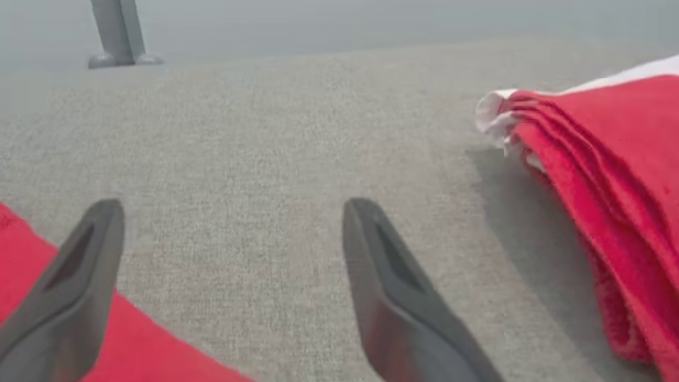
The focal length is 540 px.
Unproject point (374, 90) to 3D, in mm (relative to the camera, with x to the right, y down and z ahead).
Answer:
(20, -61, 339)

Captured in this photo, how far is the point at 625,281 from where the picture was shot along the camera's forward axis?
0.181 metres

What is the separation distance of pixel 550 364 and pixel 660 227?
5.3cm

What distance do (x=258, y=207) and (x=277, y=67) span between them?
159mm

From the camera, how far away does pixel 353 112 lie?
312mm

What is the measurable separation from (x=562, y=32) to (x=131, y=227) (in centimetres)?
64.8

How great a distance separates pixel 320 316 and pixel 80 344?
0.412ft

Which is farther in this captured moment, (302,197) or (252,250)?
(302,197)

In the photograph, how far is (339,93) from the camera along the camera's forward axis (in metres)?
0.336

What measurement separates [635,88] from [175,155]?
204 millimetres

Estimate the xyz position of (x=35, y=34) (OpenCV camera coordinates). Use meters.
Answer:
(-0.393, -0.205, 0.639)

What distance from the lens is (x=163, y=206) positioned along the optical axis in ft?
0.770

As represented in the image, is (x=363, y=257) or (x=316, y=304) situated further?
(x=316, y=304)

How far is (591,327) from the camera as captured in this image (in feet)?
0.668

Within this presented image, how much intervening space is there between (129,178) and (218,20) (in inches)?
17.89

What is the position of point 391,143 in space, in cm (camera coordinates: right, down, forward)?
(2.5, -2.4, 28.6)

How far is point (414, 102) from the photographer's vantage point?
32.3 centimetres

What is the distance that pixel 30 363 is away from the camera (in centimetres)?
6.4

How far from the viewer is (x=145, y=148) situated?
10.76 inches

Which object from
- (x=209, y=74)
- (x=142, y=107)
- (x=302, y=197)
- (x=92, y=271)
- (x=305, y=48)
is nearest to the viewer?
(x=92, y=271)

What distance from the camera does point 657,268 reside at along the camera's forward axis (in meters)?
0.179

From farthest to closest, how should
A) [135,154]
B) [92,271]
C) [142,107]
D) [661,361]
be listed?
[142,107], [135,154], [661,361], [92,271]

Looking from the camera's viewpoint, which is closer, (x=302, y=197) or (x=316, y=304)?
(x=316, y=304)
